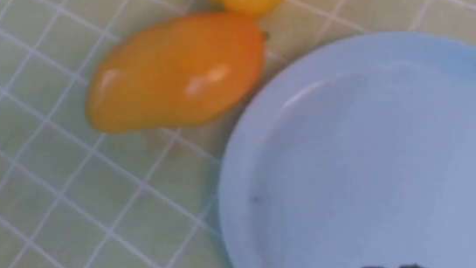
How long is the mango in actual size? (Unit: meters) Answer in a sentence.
Along its longest axis, the mango measures 0.109 m.
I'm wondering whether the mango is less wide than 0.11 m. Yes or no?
yes
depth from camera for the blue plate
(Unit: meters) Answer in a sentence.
The distance from the camera to the blue plate is 0.319 m.
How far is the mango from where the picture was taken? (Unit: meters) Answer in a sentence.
In this image, the depth of the mango is roughly 0.318 m.
